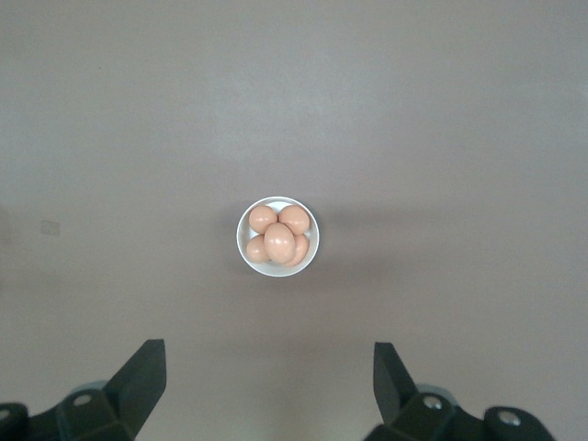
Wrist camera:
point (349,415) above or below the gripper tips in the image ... below
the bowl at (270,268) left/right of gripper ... left
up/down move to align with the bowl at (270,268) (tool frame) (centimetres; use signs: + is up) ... -5
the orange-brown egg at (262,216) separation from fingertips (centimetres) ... 35
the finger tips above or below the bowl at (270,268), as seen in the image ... below
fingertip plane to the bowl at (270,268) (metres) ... 0.37
